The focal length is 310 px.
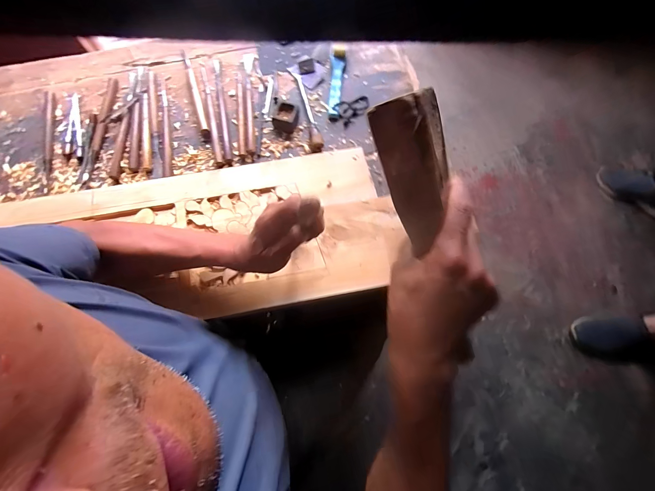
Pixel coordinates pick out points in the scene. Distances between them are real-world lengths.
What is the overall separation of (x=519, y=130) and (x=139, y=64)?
1243 millimetres

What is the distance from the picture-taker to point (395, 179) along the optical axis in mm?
265

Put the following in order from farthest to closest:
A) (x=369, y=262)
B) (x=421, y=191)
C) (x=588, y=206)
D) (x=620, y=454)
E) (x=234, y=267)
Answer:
(x=588, y=206), (x=620, y=454), (x=369, y=262), (x=234, y=267), (x=421, y=191)

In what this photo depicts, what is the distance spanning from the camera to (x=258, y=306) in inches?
19.12

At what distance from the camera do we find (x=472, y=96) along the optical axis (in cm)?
118.1

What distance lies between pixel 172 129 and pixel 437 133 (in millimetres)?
574

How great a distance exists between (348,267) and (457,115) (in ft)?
3.184

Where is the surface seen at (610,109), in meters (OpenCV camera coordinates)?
(1.068, -0.513, 1.176)

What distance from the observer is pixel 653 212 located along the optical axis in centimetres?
104.7

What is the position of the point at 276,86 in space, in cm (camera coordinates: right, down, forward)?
(-11.0, -34.2, 67.2)

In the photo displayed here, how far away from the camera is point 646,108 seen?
1.154 metres

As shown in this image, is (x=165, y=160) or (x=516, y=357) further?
(x=516, y=357)

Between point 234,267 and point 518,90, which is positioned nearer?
point 234,267

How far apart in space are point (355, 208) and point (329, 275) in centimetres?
12.9

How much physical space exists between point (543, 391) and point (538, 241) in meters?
0.493

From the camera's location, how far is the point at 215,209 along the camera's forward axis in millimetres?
537

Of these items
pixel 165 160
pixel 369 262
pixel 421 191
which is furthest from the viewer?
pixel 165 160

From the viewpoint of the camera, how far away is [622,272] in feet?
3.479

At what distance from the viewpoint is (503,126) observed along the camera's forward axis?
118.8cm

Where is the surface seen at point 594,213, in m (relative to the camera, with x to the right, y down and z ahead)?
(0.935, -0.113, 1.091)

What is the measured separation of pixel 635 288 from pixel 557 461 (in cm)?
64.0

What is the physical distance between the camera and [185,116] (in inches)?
25.54

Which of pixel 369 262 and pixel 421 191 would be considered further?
pixel 369 262
